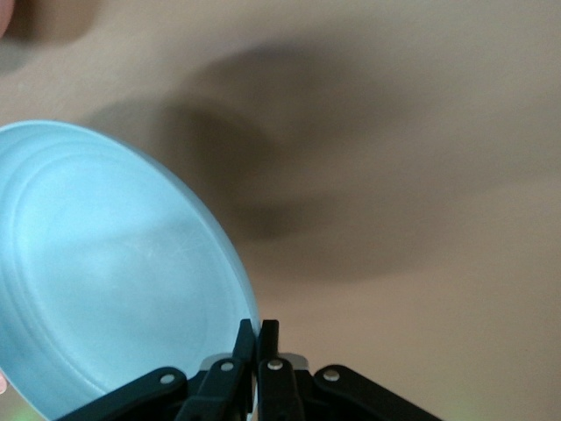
**From where this photo was taken, how far away is the spot at (278, 212)? Reply in plain English.**
Looks like 27.6 cm.

**Which object lies further away from the lens, the spot at (290, 139) or the spot at (254, 271)? Reply in plain English.**
The spot at (254, 271) is further.

**ok so the spot at (300, 275) and the spot at (415, 158), which one is further away from the camera in this shot
Reply in plain English.**
My answer is the spot at (300, 275).

**From where this photo was taken, how far away is the spot at (299, 317)? Reply in plain English.**
About 34.0 cm.

**How far from the camera would you say the spot at (241, 317) is? Reply in plain English.**
The spot at (241, 317) sits about 17.4 cm away.

